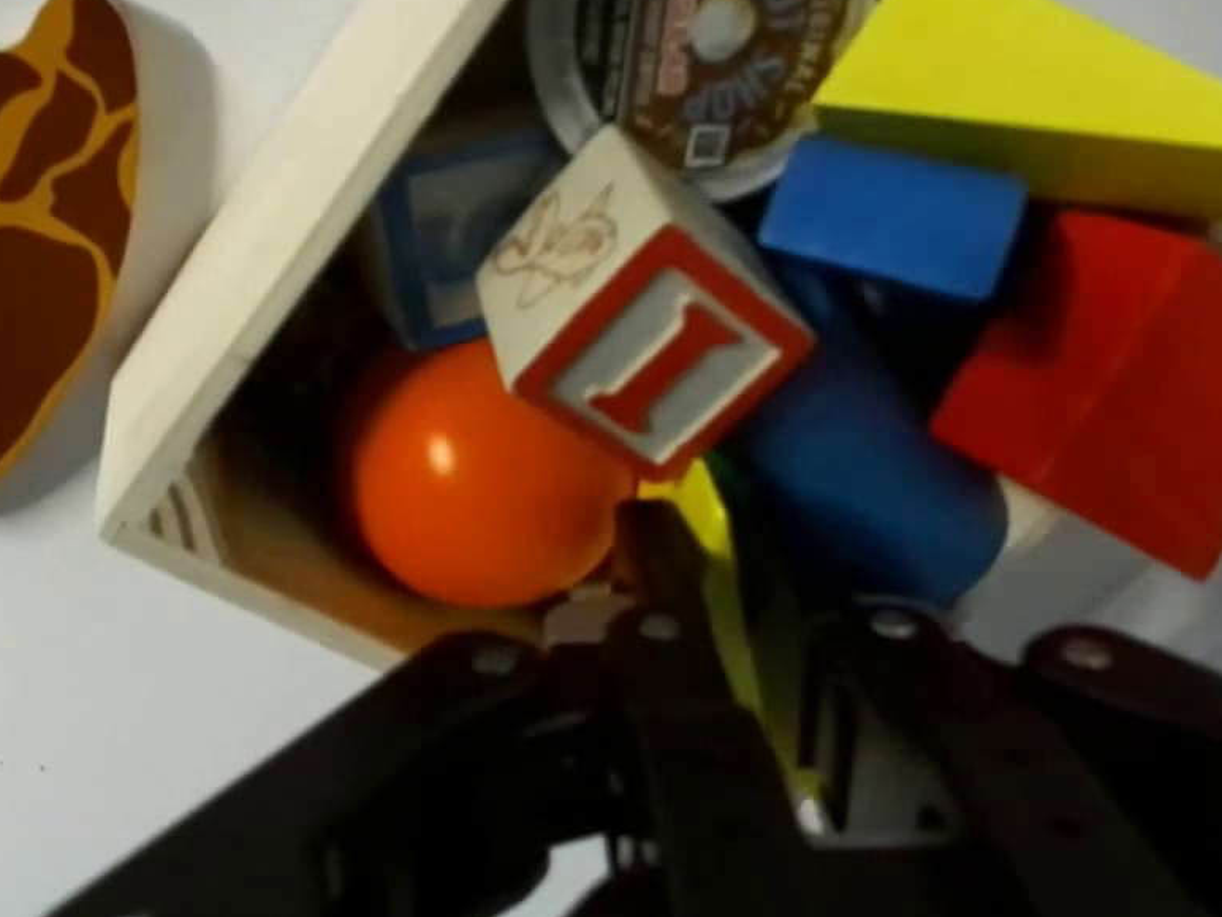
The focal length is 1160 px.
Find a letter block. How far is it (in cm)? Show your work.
Location: (648, 304)
Opposite edges: (518, 220), (743, 412)
Apparent size = √((743 - 518)² + (412 - 220)²) = 296 px
Real size ≈ 4.0 cm
Distance from the camera = focal length × real size / apparent size = 1160 × 4.0 / 296 = 15.7 cm
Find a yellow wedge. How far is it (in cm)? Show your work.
Location: (1053, 84)
Opposite edges: (1061, 200), (1136, 40)
Apparent size = √((1136 - 1061)² + (200 - 40)²) = 177 px
Real size ≈ 2.2 cm
Distance from the camera = focal length × real size / apparent size = 1160 × 2.2 / 177 = 14.4 cm
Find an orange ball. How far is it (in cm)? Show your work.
Location: (475, 482)
Opposite edges: (350, 383), (576, 582)
Apparent size = √((576 - 350)² + (582 - 383)²) = 301 px
Real size ≈ 4.7 cm
Distance from the camera = focal length × real size / apparent size = 1160 × 4.7 / 301 = 18.1 cm
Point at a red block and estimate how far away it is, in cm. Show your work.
Location: (1146, 387)
Opposite edges: (1072, 513), (1215, 245)
Apparent size = √((1215 - 1072)² + (513 - 245)²) = 304 px
Real size ≈ 3.8 cm
Distance from the camera = focal length × real size / apparent size = 1160 × 3.8 / 304 = 14.5 cm
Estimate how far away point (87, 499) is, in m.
0.211
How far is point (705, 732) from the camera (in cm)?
10.1
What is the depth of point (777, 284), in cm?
16.2
